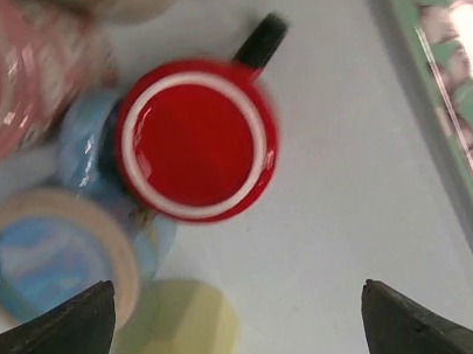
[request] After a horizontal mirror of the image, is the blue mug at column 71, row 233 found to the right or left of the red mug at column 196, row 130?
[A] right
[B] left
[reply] A
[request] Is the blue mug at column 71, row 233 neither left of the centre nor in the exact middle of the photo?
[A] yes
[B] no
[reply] B
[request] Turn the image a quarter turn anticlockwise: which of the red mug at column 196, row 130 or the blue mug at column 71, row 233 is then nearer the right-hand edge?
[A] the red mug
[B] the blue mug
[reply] B
